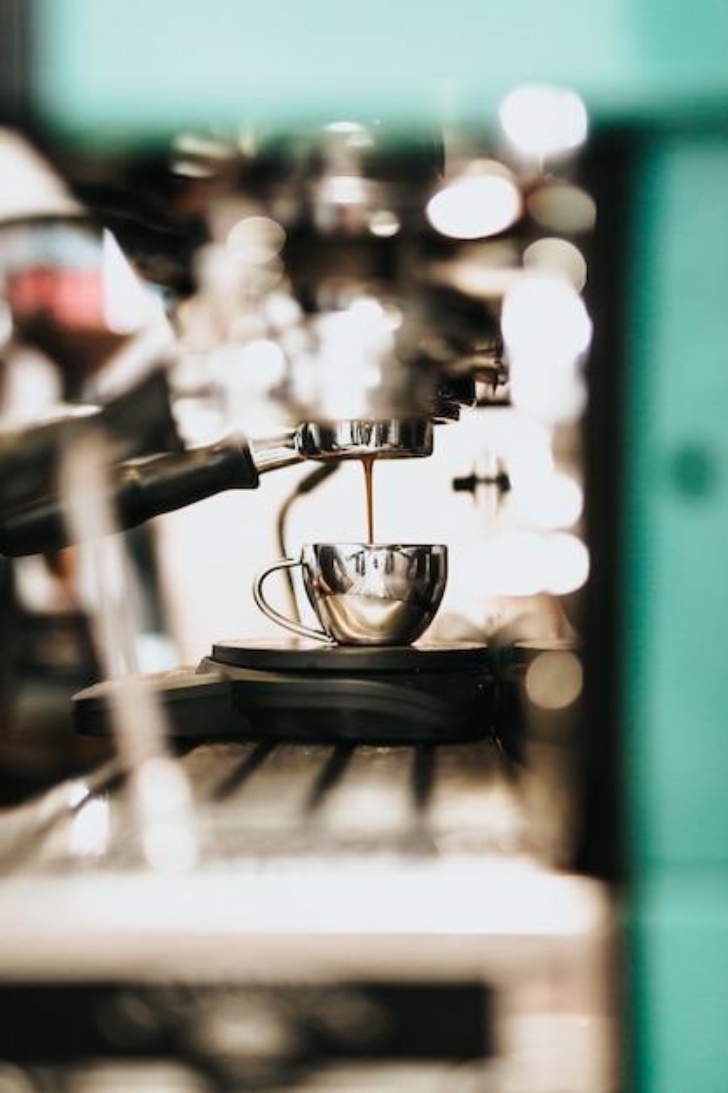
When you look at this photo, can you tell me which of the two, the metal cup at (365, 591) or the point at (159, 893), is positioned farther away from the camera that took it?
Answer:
the metal cup at (365, 591)
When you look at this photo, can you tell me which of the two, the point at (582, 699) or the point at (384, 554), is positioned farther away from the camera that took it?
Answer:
the point at (384, 554)
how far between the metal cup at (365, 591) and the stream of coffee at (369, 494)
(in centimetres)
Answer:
6.2 cm
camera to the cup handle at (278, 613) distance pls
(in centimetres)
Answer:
89.4 cm
